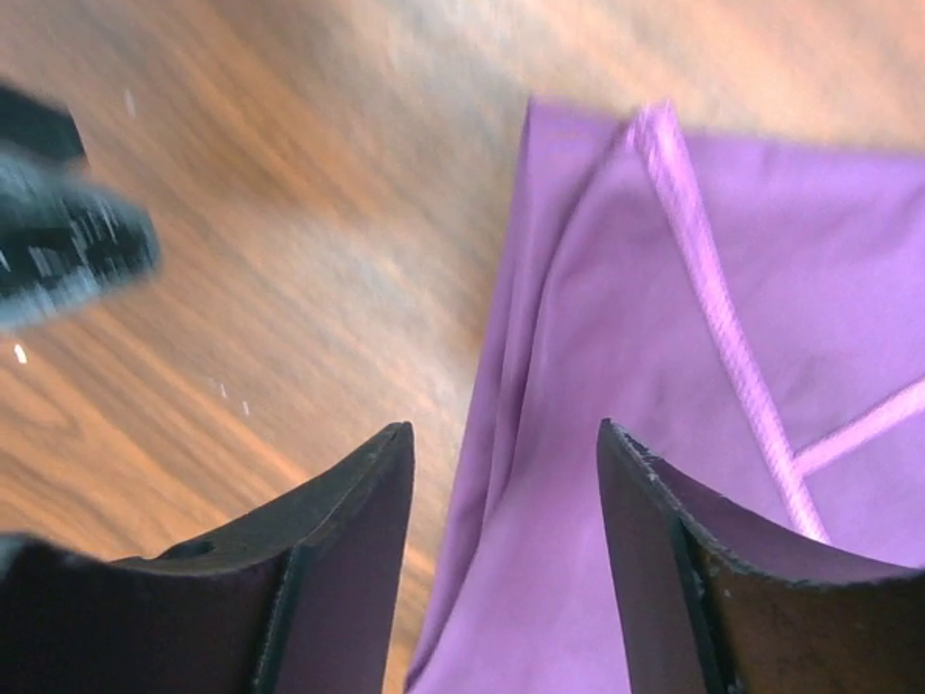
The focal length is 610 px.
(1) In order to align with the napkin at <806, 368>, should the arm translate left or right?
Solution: right
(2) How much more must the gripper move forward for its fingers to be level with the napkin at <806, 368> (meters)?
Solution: approx. 0.042 m
